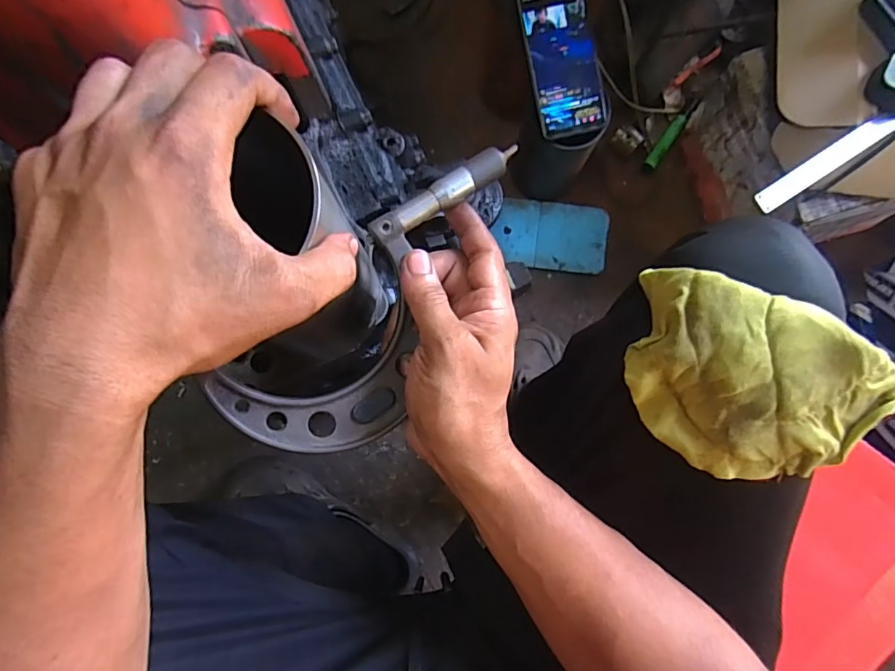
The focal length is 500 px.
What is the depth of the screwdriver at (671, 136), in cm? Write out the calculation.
Edge pixels: (694, 102), (645, 170)
Actual size across the view ≈ 12.2 cm
Size in the image = √((694 − 645)² + (170 − 102)²) = 84 px
Depth = focal length × actual size ÷ size in the image = 500 × 12.2 ÷ 84 = 72.6 cm
